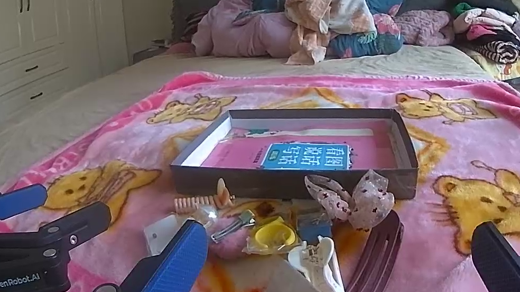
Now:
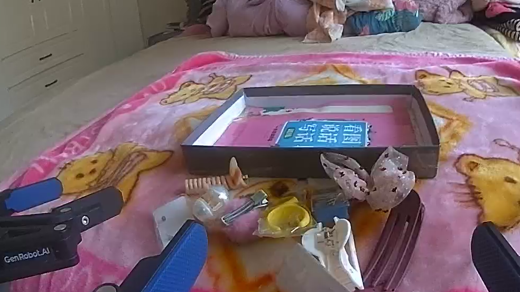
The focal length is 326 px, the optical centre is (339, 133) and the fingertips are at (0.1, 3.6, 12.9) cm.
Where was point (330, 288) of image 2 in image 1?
out of view
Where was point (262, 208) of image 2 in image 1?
[250, 227]
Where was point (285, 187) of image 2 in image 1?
[270, 207]
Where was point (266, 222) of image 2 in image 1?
[253, 239]
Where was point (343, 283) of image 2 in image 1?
out of view
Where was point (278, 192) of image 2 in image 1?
[264, 212]
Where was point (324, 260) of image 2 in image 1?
[309, 276]
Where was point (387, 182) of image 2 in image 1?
[368, 203]
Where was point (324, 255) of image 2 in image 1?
[309, 271]
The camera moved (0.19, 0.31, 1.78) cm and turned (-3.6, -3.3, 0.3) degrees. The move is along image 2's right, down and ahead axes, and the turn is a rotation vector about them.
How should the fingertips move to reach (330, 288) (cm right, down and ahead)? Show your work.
Match in image 1: out of view, so can't triangulate
Estimated depth ≈ 19.9 cm
Right of the camera ≈ -0.6 cm
Down from the camera ≈ 10.3 cm
Offset = (right, down, depth) − fingertips = (-0.6, 10.3, 19.9) − (0.1, 3.6, 12.9) = (-0.7, 6.7, 7.0) cm
Would closing now pinch that exact spot? no
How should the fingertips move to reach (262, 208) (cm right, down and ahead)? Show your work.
Match in image 1: (250, 227)
Lens distortion: too large to triangulate
Estimated depth ≈ 28.1 cm
Right of the camera ≈ -6.9 cm
Down from the camera ≈ 6.7 cm
Offset = (right, down, depth) − fingertips = (-6.9, 6.7, 28.1) − (0.1, 3.6, 12.9) = (-7.0, 3.1, 15.2) cm
Would closing now pinch that exact spot? no
